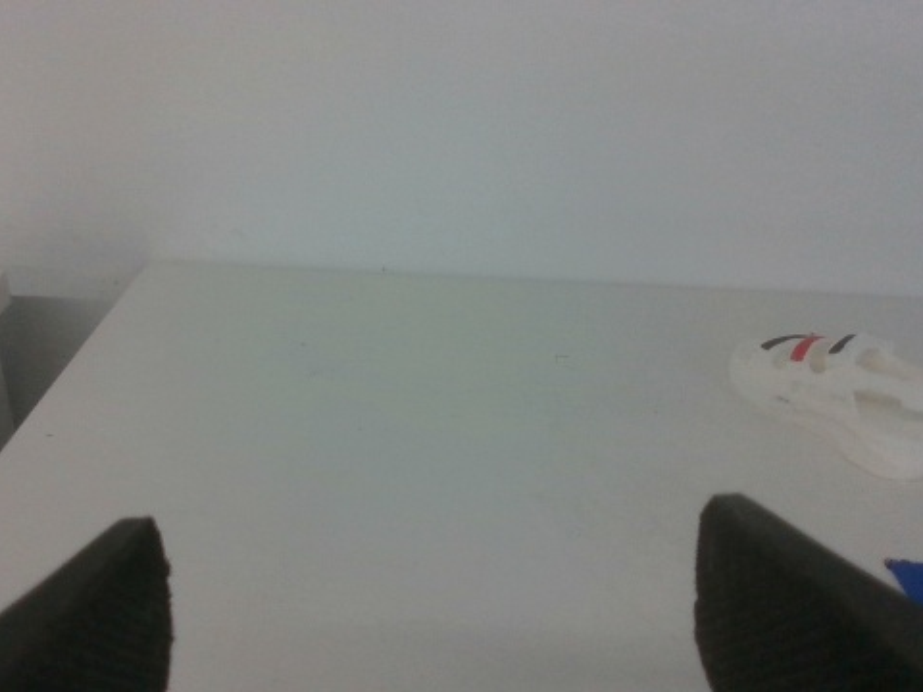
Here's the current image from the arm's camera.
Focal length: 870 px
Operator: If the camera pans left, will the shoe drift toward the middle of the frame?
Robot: No
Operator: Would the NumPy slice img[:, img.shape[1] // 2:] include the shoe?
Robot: Yes
